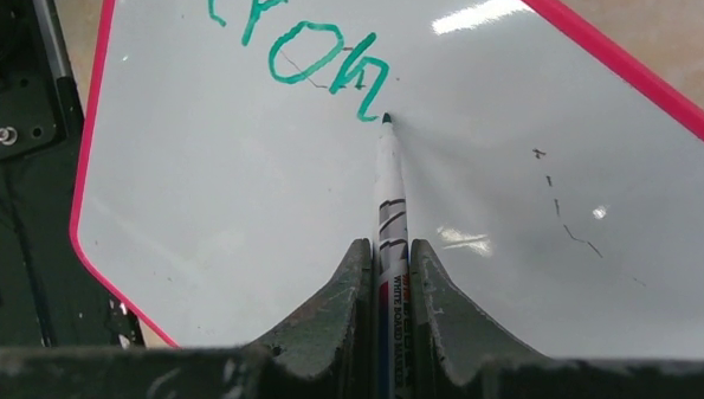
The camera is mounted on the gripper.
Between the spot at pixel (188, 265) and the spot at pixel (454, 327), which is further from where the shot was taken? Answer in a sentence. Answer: The spot at pixel (188, 265) is deeper.
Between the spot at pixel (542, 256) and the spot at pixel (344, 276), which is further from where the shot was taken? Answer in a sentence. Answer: The spot at pixel (542, 256) is deeper.
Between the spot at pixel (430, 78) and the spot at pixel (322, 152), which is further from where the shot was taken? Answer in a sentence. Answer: The spot at pixel (322, 152) is deeper.
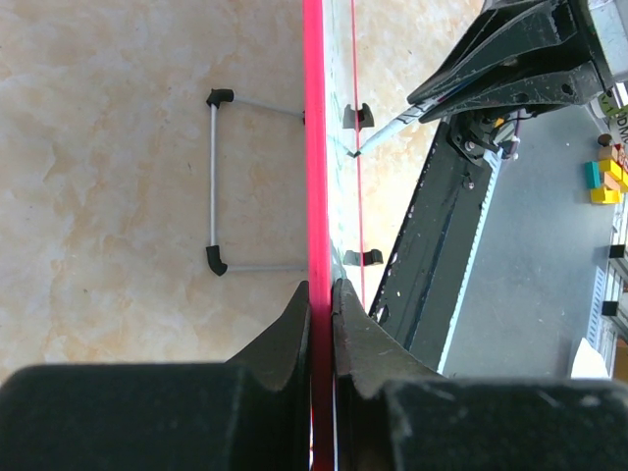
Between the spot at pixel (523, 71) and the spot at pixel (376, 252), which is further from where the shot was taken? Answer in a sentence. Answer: The spot at pixel (376, 252) is deeper.
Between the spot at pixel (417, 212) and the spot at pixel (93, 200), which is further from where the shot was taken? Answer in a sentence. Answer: The spot at pixel (417, 212) is deeper.
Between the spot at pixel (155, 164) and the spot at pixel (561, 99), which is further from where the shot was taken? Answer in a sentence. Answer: The spot at pixel (155, 164) is deeper.
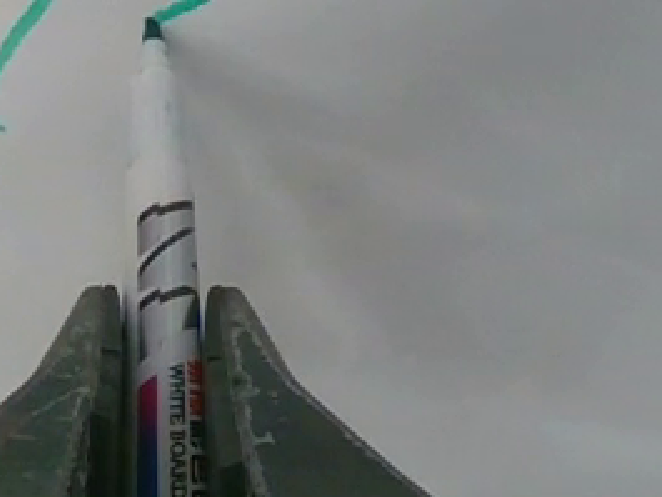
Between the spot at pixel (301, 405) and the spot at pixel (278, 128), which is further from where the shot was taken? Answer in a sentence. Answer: The spot at pixel (278, 128) is deeper.
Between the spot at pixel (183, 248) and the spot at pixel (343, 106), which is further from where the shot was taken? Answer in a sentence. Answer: The spot at pixel (343, 106) is deeper.
